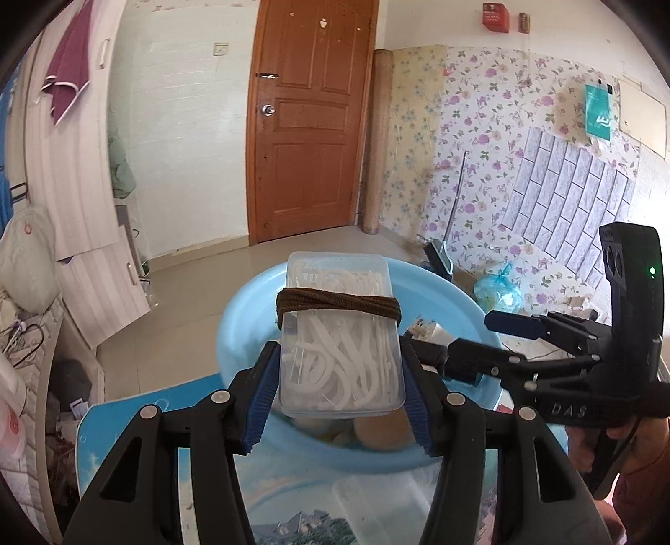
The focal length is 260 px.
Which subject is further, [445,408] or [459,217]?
[459,217]

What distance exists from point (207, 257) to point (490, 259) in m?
1.71

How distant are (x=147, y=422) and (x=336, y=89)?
1847 millimetres

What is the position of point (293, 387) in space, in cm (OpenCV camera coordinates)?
(-1.7, 4.2, 9.4)

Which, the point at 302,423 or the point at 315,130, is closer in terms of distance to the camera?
the point at 302,423

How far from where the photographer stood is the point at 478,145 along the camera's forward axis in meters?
1.12

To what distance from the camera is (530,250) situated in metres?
1.06

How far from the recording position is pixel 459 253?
1443 mm

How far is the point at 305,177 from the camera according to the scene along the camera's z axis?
63.80 inches

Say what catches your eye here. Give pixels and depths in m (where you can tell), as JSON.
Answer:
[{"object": "brown hair tie", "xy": [338, 303]}, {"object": "clear floss box", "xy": [340, 336]}, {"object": "blue basin", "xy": [239, 319], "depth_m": 0.213}]

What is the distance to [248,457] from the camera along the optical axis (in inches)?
7.14

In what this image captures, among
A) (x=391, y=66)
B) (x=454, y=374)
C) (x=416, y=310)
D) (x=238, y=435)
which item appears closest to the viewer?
(x=238, y=435)

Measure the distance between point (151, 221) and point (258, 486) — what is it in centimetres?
150.1

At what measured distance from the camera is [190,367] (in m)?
0.84

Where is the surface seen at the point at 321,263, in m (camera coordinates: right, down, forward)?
(-0.007, -0.009, 0.128)

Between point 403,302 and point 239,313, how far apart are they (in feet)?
0.62

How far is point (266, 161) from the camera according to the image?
140.9cm

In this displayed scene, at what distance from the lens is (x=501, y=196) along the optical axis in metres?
1.11
